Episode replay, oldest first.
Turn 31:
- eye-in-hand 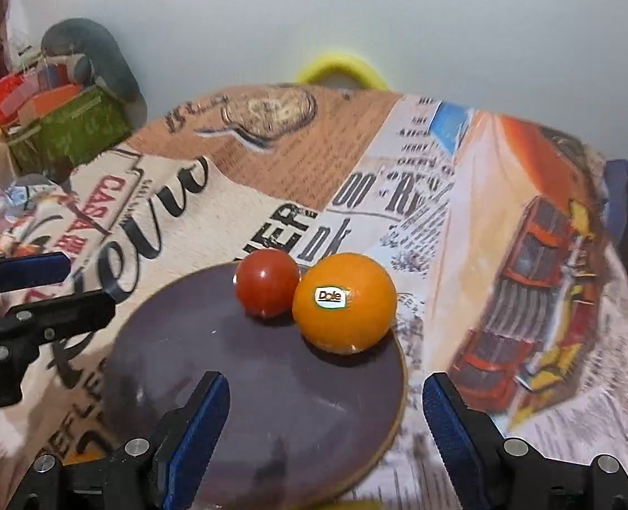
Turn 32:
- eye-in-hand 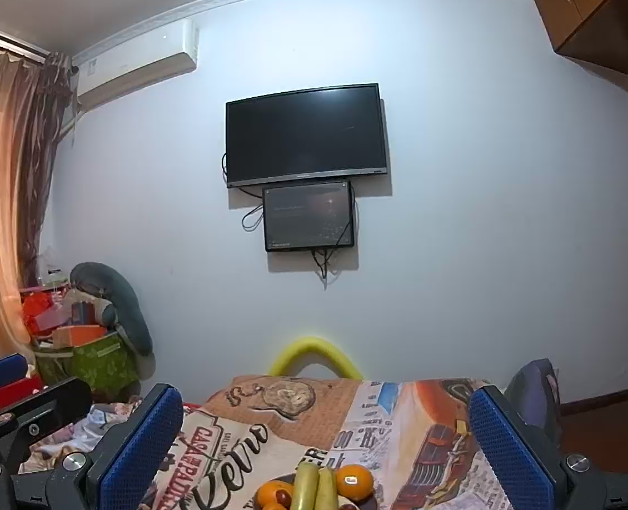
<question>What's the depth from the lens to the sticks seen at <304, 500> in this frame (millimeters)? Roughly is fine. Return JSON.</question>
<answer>{"value_mm": 388}</answer>
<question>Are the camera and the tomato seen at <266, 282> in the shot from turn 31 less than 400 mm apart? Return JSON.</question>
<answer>{"value": true}</answer>
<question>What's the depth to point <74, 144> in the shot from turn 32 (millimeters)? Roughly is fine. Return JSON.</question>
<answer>{"value_mm": 1789}</answer>
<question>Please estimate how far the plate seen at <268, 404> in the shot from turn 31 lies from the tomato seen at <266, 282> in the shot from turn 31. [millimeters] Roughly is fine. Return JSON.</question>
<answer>{"value_mm": 80}</answer>
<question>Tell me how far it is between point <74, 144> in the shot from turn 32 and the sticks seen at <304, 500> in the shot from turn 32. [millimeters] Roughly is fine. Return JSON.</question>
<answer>{"value_mm": 2371}</answer>
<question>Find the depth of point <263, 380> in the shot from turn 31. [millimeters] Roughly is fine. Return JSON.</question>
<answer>{"value_mm": 210}</answer>
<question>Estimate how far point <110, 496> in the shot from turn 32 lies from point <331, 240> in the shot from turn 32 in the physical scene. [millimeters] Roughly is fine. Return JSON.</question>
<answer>{"value_mm": 1427}</answer>
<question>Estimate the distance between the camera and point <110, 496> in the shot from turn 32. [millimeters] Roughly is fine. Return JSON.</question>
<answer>{"value_mm": 60}</answer>
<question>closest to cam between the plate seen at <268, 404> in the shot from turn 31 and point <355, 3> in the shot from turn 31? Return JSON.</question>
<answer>{"value": "plate seen at <268, 404> in the shot from turn 31"}</answer>
